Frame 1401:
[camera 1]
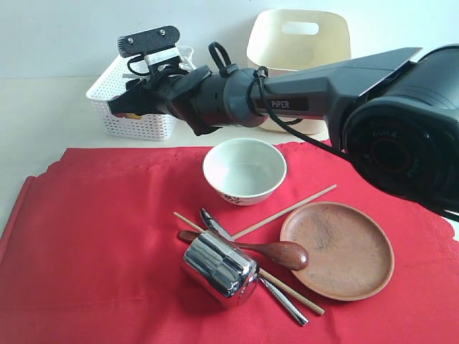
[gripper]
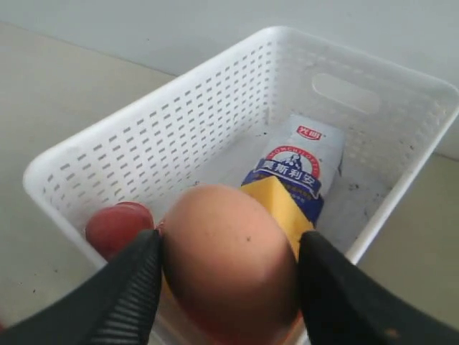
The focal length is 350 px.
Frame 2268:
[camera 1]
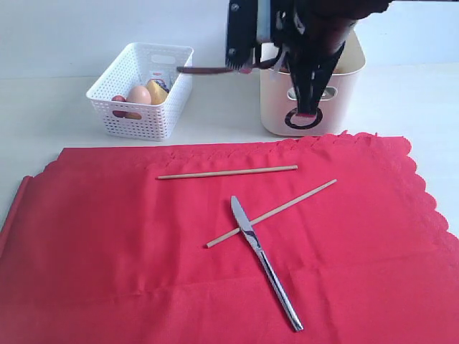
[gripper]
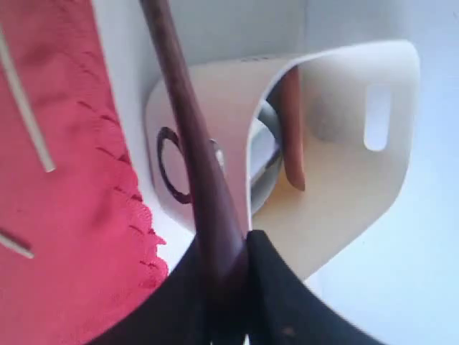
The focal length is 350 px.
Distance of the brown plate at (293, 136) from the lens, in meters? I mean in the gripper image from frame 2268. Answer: The camera is 0.370 m from the brown plate at (293, 136).
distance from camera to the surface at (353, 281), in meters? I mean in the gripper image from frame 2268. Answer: The depth is 0.545 m.
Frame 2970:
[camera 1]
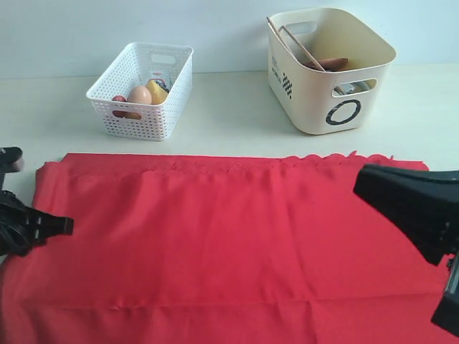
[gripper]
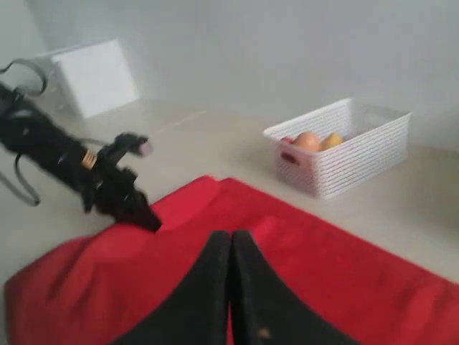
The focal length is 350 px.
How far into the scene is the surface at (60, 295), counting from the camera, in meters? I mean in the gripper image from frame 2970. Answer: About 0.438 m.
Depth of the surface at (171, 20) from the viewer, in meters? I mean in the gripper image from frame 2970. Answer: The depth is 1.062 m.
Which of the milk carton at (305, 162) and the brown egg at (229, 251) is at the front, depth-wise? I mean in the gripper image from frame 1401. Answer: The brown egg.
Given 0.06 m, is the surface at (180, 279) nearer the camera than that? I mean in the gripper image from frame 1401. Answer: nope
